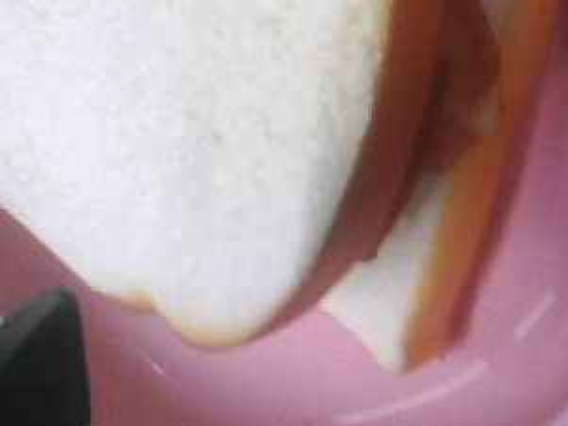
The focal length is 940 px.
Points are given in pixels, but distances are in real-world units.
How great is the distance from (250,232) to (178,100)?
0.095 ft

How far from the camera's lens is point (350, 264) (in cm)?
17.3

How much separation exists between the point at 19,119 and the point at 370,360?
93mm

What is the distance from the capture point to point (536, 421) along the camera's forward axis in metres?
0.172

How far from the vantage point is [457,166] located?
0.565 ft

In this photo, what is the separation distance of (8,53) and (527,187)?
11.3 centimetres

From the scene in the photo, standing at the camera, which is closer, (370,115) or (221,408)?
(370,115)

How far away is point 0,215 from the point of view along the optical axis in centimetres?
26.5

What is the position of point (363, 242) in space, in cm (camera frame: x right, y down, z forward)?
(1.4, 0.5, 17.2)

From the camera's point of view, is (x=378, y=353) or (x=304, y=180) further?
(x=378, y=353)

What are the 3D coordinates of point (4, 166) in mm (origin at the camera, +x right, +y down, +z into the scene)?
(-61, -10, 209)

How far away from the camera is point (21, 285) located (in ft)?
0.856

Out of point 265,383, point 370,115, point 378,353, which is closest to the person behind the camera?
point 370,115

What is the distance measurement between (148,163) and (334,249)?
0.042m

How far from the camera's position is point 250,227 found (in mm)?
169

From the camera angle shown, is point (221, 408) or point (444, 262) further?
point (221, 408)

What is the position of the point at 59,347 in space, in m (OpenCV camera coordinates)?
(-0.025, 0.015, 0.112)

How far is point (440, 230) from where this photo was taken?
0.182 m

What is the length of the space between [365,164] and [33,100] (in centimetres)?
8.1

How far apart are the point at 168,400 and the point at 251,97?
0.106 m

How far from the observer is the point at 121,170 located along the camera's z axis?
18.7 cm

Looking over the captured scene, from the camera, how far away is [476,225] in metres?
0.186

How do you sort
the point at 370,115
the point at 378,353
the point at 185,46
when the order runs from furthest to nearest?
the point at 378,353 > the point at 185,46 > the point at 370,115
